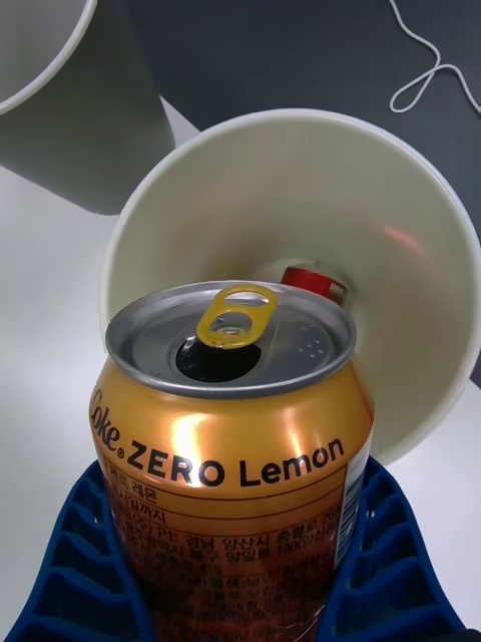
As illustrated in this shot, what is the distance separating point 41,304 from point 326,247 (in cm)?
37.2

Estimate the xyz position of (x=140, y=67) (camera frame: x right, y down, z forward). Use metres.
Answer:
(-0.083, -0.221, 0.336)

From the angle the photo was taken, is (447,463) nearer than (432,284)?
No

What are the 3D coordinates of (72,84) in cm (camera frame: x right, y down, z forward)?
(-11.6, -17.0, 27.6)

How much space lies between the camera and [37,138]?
1.011ft

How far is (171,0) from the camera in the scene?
1.967 feet

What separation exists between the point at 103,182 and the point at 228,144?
0.730ft

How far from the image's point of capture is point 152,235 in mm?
259

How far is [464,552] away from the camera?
15.65 inches

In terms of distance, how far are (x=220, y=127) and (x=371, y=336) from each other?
0.776 ft

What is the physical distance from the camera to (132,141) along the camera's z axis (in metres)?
0.376

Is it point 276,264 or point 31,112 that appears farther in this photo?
point 276,264

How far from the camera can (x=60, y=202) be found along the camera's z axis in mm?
531

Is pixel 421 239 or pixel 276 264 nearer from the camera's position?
pixel 421 239

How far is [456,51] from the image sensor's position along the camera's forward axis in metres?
0.566

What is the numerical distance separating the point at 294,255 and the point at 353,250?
0.070m

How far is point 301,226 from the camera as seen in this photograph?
0.344 m

